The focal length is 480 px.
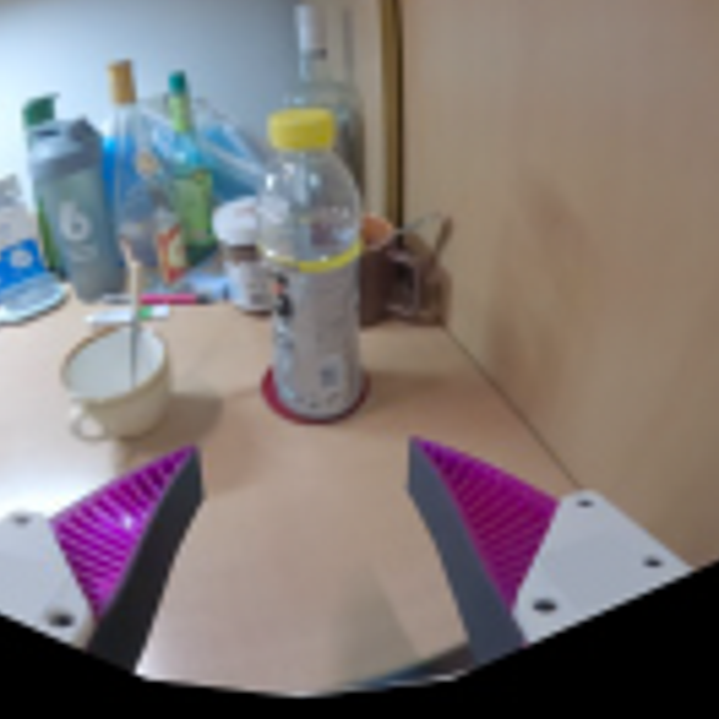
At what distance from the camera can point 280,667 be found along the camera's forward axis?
0.786 ft

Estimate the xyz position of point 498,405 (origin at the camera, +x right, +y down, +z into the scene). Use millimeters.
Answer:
(124, 45, 414)

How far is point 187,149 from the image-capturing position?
504 millimetres

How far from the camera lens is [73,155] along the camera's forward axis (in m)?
0.408

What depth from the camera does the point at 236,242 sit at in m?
0.457

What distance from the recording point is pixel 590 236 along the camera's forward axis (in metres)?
0.272

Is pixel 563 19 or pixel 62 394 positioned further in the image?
pixel 62 394

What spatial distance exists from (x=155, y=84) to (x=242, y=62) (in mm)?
149

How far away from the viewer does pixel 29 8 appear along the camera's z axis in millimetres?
445

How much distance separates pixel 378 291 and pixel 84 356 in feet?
0.957

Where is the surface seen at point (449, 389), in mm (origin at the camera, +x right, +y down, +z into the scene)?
(82, 29, 431)

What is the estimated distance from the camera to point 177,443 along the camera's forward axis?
14.75 inches

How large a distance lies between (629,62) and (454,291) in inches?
11.30

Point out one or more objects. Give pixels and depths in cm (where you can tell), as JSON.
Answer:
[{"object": "clear plastic bottle", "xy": [313, 269]}, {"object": "tan wall panel", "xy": [618, 40], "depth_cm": 18.7}, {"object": "wooden desk", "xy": [19, 454], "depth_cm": 34.0}, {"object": "small white cup", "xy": [117, 373], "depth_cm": 38.9}]

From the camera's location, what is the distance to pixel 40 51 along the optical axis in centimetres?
50.1

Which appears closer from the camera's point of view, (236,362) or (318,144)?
(318,144)

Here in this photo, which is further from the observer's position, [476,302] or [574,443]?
[476,302]

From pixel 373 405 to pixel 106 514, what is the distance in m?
0.323
